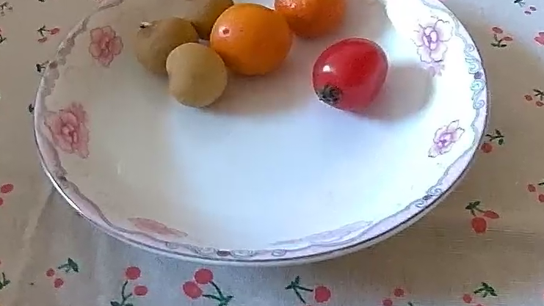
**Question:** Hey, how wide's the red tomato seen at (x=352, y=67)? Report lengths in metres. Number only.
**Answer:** 0.029

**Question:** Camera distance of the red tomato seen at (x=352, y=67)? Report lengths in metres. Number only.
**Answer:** 0.213

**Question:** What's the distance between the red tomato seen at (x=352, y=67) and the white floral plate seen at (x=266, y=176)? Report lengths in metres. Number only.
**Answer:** 0.057

